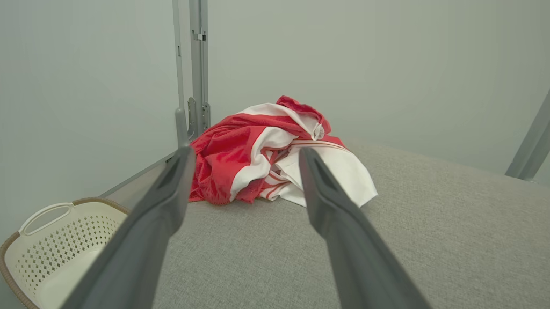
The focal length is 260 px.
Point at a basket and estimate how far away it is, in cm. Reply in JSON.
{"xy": [51, 246], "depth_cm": 61.0}
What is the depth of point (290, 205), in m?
0.337
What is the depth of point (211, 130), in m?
0.366
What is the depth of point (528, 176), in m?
0.636
